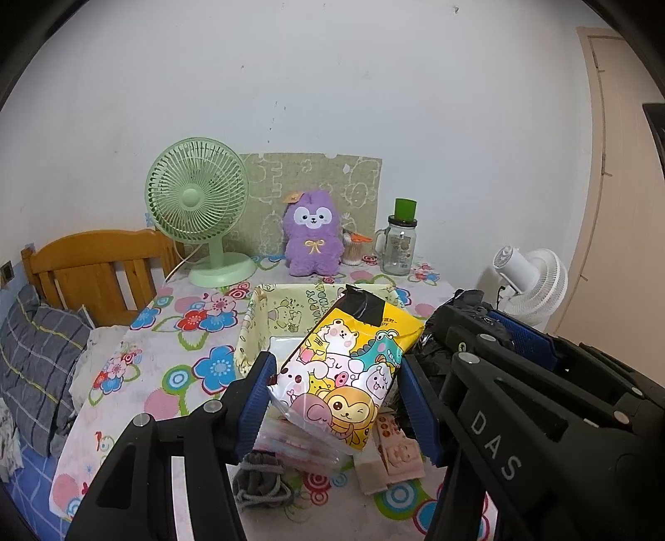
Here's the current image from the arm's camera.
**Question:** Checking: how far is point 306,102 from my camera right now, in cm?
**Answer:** 51.6 cm, roughly.

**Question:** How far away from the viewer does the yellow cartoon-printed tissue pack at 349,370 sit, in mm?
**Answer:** It's 107 mm away.

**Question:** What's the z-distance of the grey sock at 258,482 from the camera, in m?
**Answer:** That's 0.170 m.

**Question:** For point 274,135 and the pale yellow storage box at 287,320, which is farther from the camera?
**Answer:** That's point 274,135.

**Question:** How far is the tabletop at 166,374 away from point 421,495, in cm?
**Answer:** Best guess: 35.9 cm.

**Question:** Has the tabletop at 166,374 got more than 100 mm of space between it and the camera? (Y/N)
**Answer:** Y

